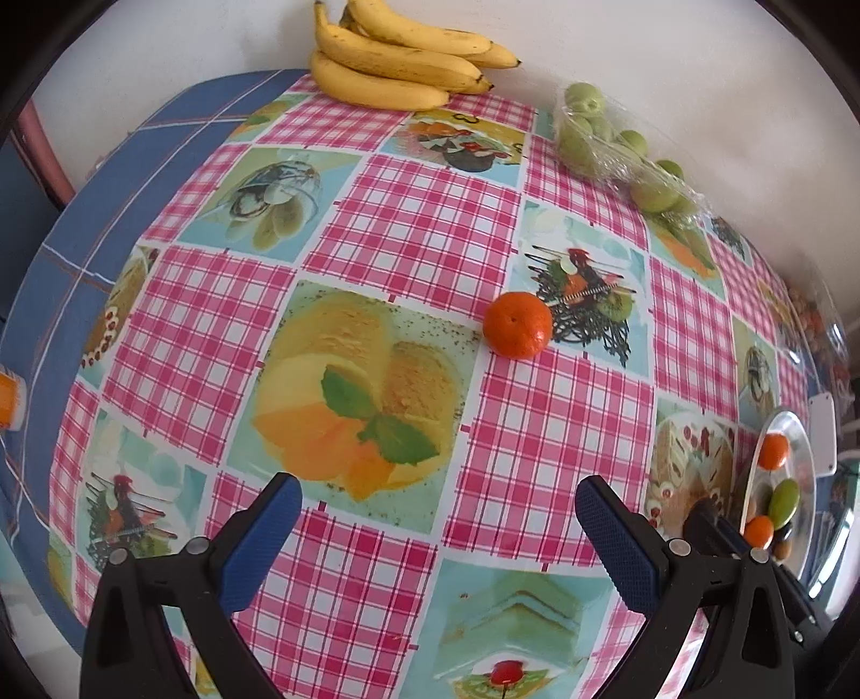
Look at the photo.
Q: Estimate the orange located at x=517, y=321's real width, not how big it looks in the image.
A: About 0.037 m
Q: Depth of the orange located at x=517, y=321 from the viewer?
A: About 0.161 m
